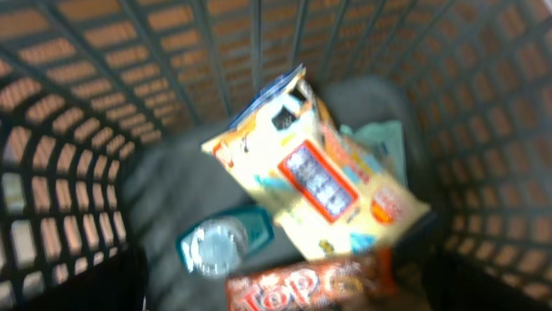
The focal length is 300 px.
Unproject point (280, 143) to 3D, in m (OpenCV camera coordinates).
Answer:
(0.004, -0.012, 0.295)

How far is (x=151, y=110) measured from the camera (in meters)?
0.28

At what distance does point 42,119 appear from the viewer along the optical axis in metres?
0.21

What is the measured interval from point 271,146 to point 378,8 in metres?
0.15

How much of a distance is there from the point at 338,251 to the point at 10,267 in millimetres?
253

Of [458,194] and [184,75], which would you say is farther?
[458,194]

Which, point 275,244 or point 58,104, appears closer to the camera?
point 58,104

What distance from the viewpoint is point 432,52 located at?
297 mm

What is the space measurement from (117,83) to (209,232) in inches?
5.35

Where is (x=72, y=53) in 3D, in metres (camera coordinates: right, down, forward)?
(-0.122, -0.061, 0.178)

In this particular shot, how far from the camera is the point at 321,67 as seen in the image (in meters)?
0.31

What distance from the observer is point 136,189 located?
33.5 centimetres

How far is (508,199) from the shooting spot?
27.0cm

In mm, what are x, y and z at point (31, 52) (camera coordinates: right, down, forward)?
(-136, -57, 167)

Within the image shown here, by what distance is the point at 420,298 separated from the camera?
0.26 metres

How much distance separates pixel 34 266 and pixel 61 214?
4.9 cm

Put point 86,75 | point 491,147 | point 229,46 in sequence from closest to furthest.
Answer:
point 86,75
point 229,46
point 491,147

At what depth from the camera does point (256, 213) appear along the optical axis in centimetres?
21.7

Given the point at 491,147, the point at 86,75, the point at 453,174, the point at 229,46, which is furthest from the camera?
the point at 453,174

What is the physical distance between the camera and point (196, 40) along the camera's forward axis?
20.8 centimetres

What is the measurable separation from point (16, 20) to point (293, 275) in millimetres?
280

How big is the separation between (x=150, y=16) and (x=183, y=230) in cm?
23.0

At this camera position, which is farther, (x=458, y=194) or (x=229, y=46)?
(x=458, y=194)
